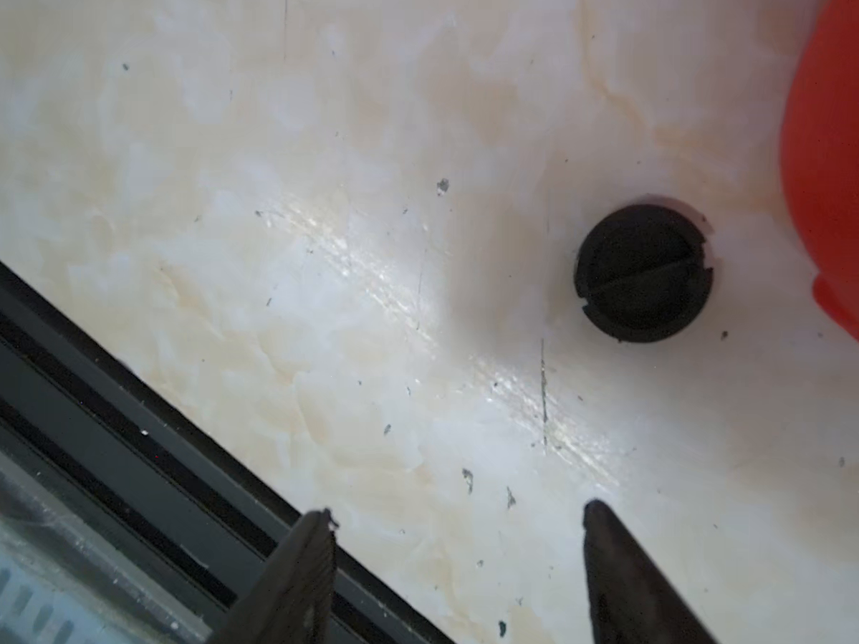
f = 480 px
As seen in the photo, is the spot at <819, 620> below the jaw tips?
Yes
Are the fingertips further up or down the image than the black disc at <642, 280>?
Down
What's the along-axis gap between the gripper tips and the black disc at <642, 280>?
~53 millimeters
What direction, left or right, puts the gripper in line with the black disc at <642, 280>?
Right
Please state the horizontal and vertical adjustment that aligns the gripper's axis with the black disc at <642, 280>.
Right 50 millimeters, then up 25 millimeters
